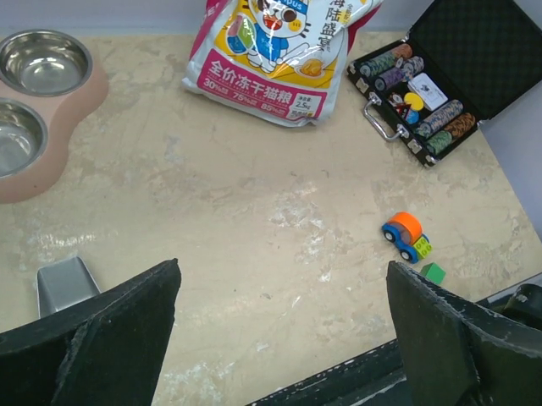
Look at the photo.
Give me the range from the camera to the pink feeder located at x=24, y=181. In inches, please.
Roughly 21.8 in
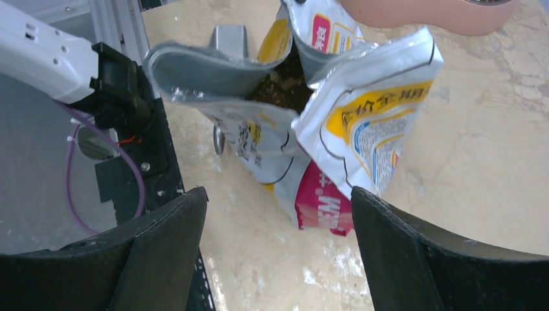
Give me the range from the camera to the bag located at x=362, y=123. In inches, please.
Roughly 9.0 in
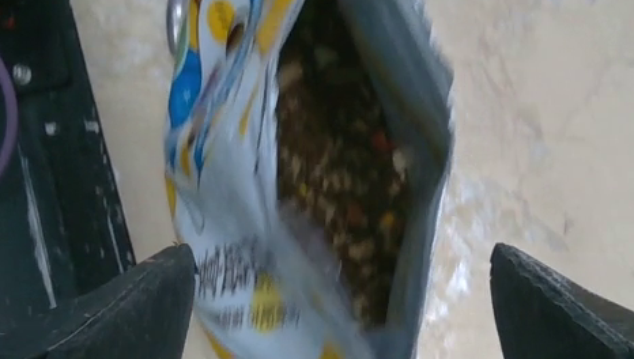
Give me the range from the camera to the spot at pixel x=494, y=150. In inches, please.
Roughly 19.7 in
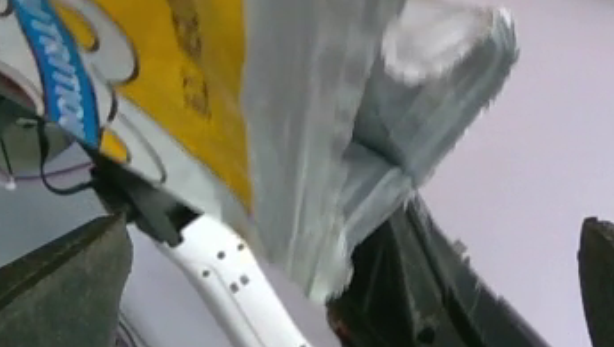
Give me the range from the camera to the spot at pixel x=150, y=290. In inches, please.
Roughly 37.6 in
